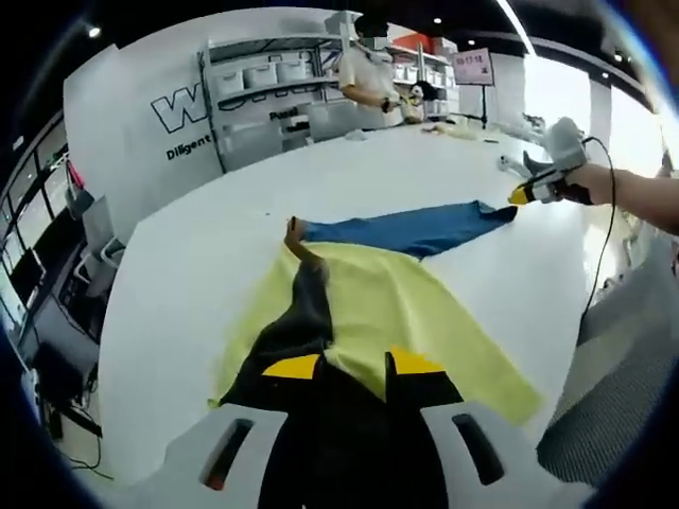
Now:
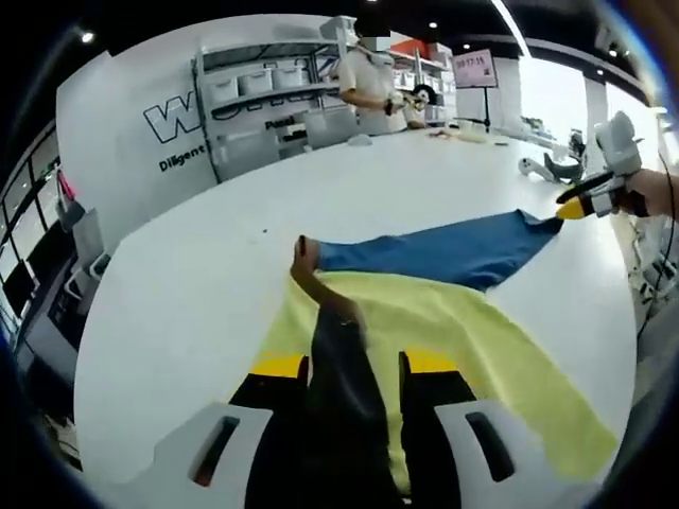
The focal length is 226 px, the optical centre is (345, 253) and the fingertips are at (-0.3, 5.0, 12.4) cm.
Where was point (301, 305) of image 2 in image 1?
[289, 262]
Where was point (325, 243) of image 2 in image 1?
[310, 222]
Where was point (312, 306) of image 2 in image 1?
[296, 262]
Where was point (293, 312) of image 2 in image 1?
[282, 266]
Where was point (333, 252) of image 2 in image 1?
[316, 229]
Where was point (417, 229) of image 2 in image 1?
[383, 214]
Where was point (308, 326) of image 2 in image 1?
[291, 274]
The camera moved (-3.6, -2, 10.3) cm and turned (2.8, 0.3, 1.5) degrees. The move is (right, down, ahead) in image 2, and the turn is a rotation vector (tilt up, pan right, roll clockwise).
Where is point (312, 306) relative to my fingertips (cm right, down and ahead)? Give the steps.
Same point in image 1: (296, 262)
Lens distortion: small
Without the rotation = (296, 262) rotated by (-2.8, -0.3, -1.5) degrees = (295, 274)
Disparity in y = 274 - 306 = -32 px
Pixels from centre = 274 - 253 = 21 px
Depth = (focal length * move down - pixels from centre * move ahead) / disparity = (226 * (-2) - 21 * 10.3) / (-32) = (-452 - 216.3) / (-32) = -668.3 / (-32) = 20.9 cm
Right of the camera = (x - centre x) * depth / focal length = (312 - 345) * 20.9 / 226 = -3.1 cm
Down from the camera = (y - centre y) * depth / focal length = (306 - 253) * 20.9 / 226 = 4.9 cm
From the fingertips = (right, down, depth) - fingertips = (-3.1, 4.9, 20.9) - (-0.3, 5.0, 12.4) = (-2.8, -0.1, 8.5) cm
Would the fingertips close on that exact spot? no
